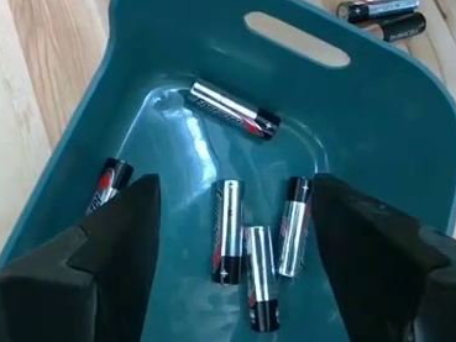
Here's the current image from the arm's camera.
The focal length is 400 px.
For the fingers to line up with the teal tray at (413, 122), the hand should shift 79 millimetres right.
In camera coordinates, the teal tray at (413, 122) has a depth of 165 millimetres.
